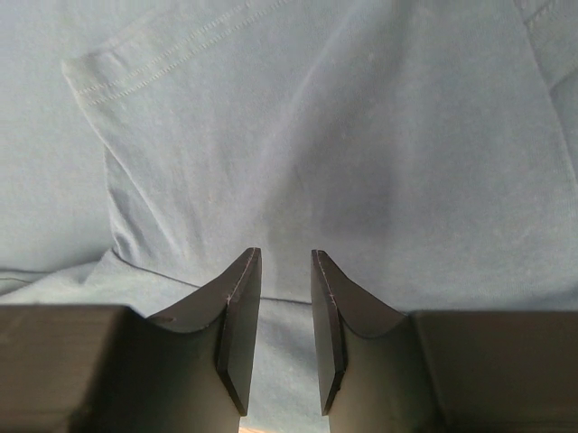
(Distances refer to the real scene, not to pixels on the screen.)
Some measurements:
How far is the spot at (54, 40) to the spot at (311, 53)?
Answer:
~147 millimeters
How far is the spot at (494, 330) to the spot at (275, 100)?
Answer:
~141 millimeters
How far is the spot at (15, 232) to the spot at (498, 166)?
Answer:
~290 millimeters
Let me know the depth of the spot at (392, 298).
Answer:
~159 millimeters
